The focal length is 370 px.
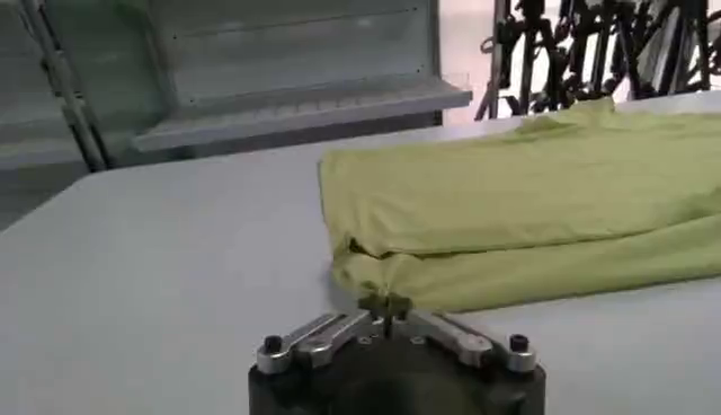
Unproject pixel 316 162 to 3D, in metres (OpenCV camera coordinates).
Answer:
(-0.057, -0.061, 0.461)

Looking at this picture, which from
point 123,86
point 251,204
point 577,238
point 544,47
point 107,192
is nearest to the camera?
point 577,238

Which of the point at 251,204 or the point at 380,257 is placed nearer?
the point at 380,257

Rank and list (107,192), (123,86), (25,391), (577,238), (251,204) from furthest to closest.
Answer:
(123,86), (107,192), (251,204), (577,238), (25,391)

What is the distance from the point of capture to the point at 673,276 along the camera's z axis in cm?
22.3

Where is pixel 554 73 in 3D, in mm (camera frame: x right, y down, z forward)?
(538, -385, 1029)

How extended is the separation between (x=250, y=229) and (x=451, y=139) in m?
0.29

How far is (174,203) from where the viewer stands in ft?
1.30

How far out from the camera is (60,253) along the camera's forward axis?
1.070 feet

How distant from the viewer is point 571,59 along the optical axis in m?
1.14

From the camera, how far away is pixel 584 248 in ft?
0.83

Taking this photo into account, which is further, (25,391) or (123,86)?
(123,86)

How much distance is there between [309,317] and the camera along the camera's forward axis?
22.4 centimetres

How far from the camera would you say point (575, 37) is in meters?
1.10

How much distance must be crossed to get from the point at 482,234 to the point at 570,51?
1.14 m

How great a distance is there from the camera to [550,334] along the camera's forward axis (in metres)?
0.20

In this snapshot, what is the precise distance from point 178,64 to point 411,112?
786 millimetres

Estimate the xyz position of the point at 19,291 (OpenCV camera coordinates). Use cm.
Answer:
(-25.9, 6.0, 27.9)

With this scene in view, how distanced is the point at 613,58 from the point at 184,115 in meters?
1.45

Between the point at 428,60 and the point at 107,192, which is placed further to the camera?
the point at 428,60

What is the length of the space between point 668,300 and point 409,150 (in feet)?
1.01

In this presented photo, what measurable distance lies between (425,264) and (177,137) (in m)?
0.90

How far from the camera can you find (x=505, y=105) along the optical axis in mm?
1272
